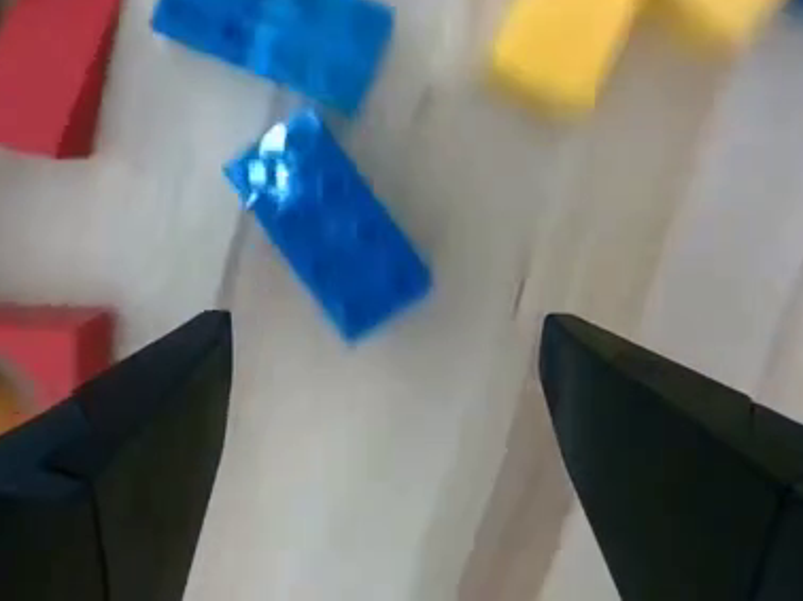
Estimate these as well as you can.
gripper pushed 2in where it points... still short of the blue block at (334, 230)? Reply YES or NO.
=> YES
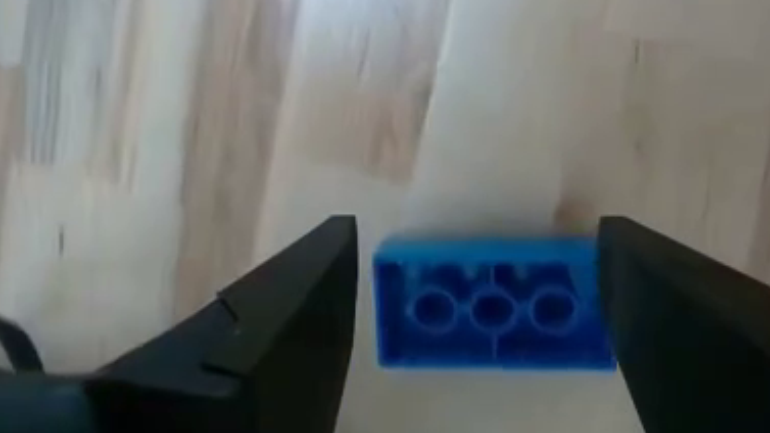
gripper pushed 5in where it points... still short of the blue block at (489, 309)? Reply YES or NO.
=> NO
